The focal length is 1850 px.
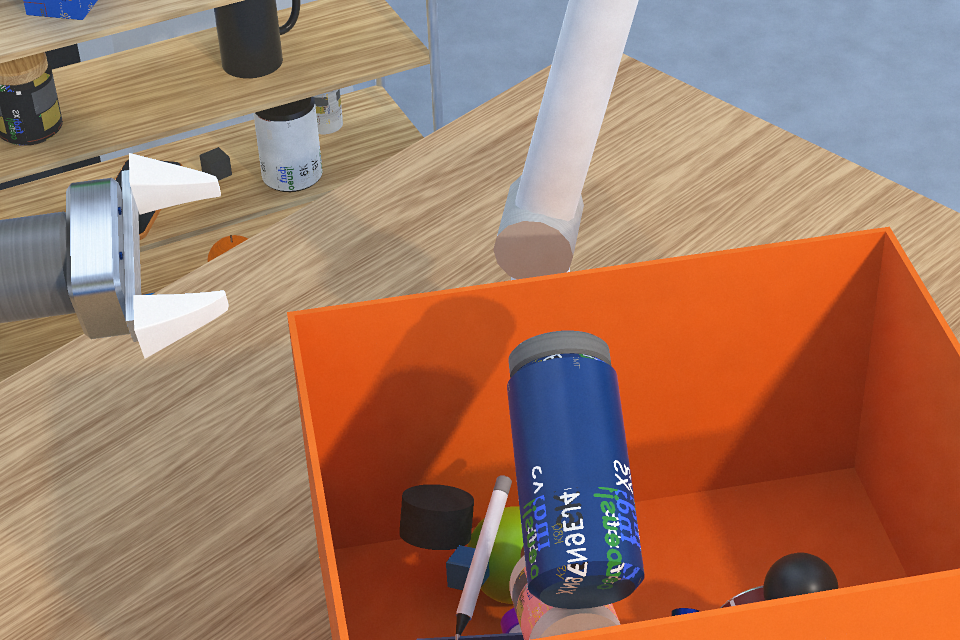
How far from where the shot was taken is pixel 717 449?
131.5 cm

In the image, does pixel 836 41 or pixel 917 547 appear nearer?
pixel 917 547

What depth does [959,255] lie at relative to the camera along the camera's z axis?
1.546 metres

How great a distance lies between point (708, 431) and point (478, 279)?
31.2cm

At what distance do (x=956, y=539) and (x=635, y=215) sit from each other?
1.711 ft

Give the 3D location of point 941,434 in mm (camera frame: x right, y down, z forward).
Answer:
(292, 72, 1166)

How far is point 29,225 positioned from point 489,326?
0.300 m

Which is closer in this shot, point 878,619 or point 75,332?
point 878,619

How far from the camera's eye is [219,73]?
2.175 meters

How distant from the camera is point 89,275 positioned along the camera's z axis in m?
1.078

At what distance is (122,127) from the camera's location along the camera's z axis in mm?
2094

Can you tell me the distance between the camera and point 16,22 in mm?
1995

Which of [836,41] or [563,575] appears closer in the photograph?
[563,575]

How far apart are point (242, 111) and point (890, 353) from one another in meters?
1.064

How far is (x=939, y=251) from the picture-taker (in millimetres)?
1551

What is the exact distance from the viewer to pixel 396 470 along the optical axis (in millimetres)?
1271

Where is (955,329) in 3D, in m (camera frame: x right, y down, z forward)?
(0.380, 0.008, 1.473)
